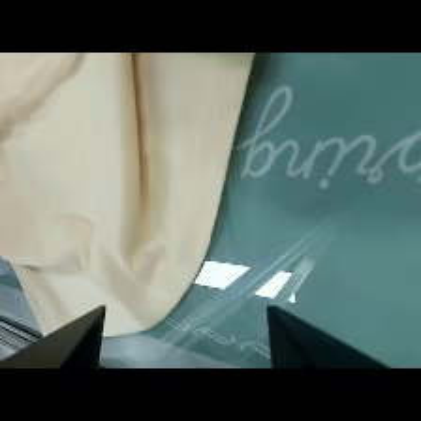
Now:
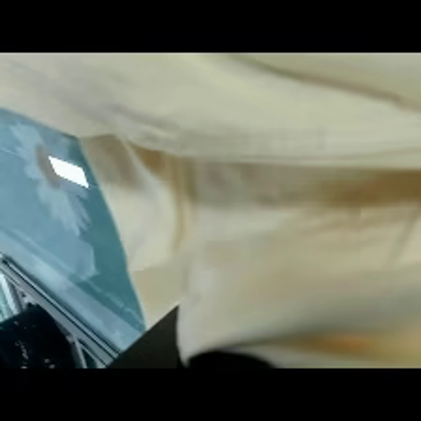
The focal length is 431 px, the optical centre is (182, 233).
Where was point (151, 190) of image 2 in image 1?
out of view
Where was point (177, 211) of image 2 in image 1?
out of view
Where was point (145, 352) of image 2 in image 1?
on the gripper
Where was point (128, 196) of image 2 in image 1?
out of view
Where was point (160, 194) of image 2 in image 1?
out of view
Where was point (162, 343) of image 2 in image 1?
on the gripper
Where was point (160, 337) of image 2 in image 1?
on the gripper
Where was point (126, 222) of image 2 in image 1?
out of view
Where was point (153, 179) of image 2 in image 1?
out of view
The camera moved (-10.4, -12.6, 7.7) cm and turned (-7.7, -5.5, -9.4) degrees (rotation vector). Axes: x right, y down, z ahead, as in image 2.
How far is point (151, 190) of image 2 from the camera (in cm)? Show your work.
Match in image 1: out of view, so can't triangulate
Estimated depth ≈ 29.1 cm
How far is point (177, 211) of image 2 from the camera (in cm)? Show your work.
Match in image 1: out of view, so can't triangulate
Estimated depth ≈ 27.9 cm
